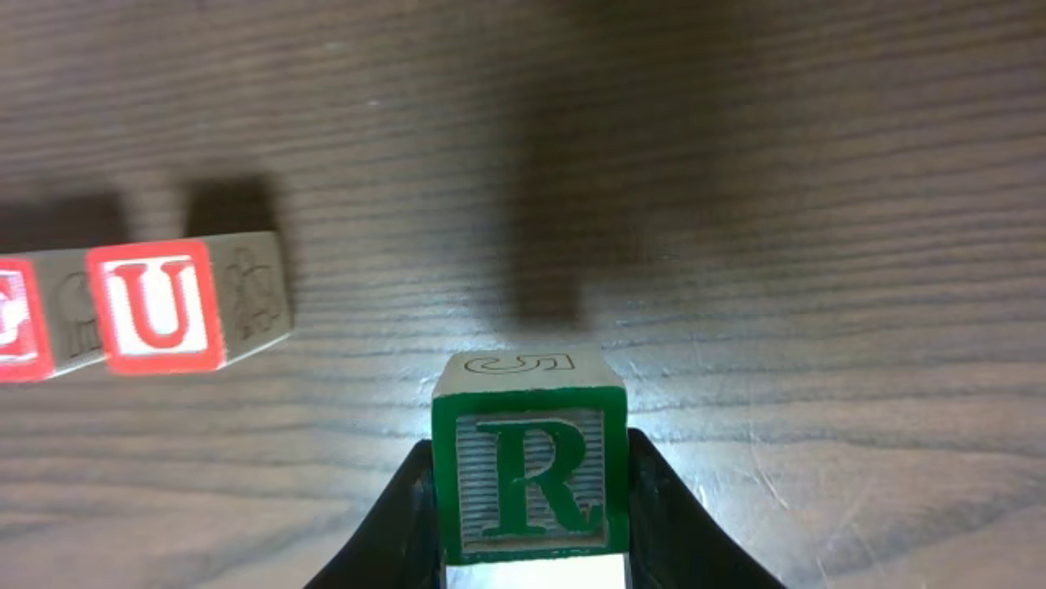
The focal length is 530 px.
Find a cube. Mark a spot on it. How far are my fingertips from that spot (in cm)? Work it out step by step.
Where the fingertips would meet: pixel (516, 487), depth ≈ 9.5 cm
Cube: pixel (528, 406), depth ≈ 8.0 cm
Forward = object depth - fingertip depth = 8.0 - 9.5 = -1.5 cm
Right of the fingertips ≈ 0.2 cm
Down from the fingertips ≈ -1.8 cm
Total distance = √(forward² + right² + down²) = √((-1.5)² + 0.2² + (-1.8)²) = 2.4 cm
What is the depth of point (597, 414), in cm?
8.0
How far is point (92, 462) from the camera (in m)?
0.167
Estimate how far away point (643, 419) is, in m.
0.143
